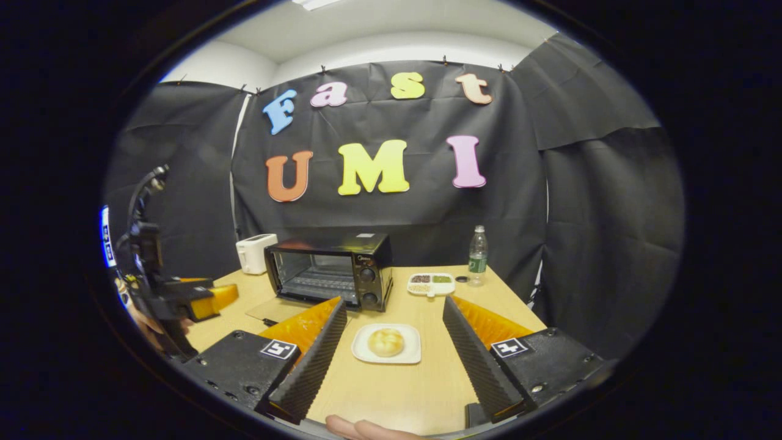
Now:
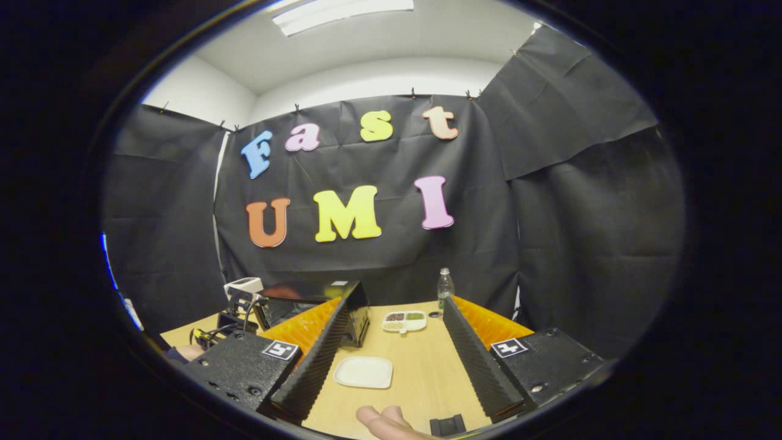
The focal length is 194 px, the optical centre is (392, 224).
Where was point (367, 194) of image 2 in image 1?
[396, 148]
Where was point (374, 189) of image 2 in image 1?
[403, 144]
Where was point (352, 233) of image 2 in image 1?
[378, 187]
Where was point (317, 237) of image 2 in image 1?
[341, 190]
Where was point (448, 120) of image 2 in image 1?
[481, 86]
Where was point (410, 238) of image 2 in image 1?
[440, 195]
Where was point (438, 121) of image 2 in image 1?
[472, 87]
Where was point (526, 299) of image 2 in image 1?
[547, 277]
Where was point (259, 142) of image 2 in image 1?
[283, 100]
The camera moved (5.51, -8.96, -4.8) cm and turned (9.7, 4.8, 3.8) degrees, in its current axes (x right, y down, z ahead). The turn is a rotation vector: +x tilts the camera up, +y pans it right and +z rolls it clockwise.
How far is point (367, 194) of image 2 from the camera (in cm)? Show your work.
Match in image 1: (396, 148)
Lens distortion: too large to triangulate
Estimated depth ≈ 102.0 cm
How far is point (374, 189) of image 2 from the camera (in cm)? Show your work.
Match in image 1: (403, 144)
Lens distortion: too large to triangulate
Estimated depth ≈ 102.0 cm
